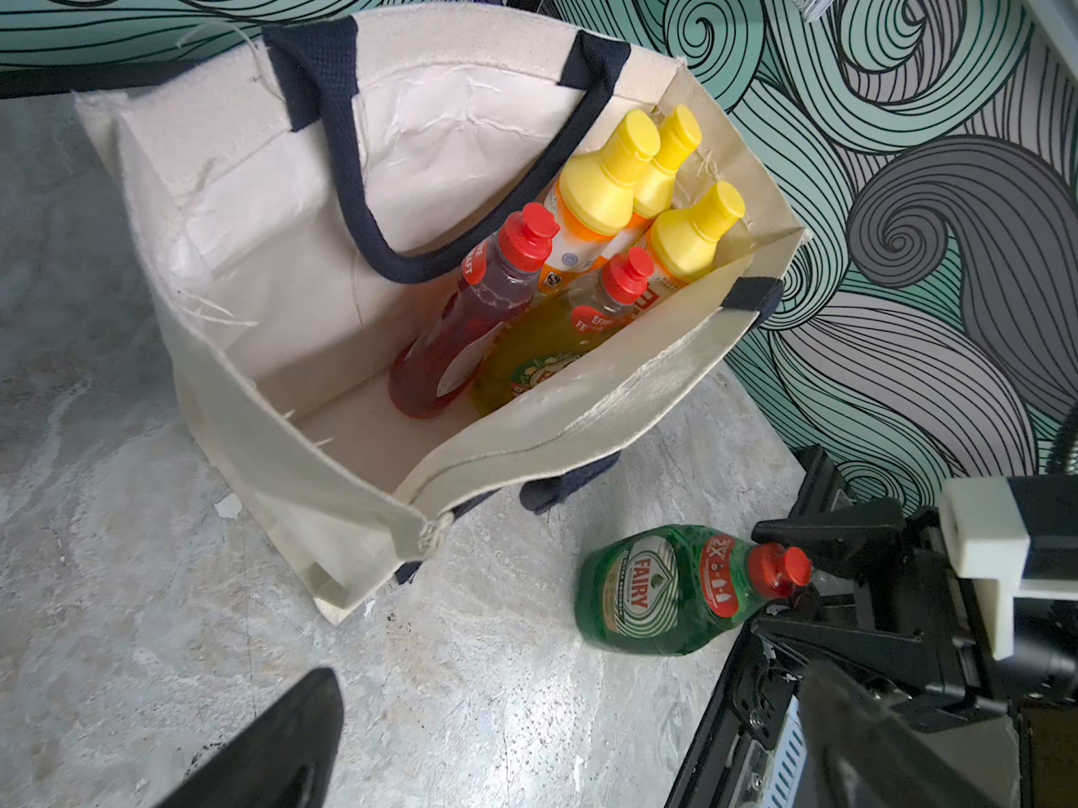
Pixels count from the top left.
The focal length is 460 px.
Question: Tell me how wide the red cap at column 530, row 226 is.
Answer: 30 millimeters.

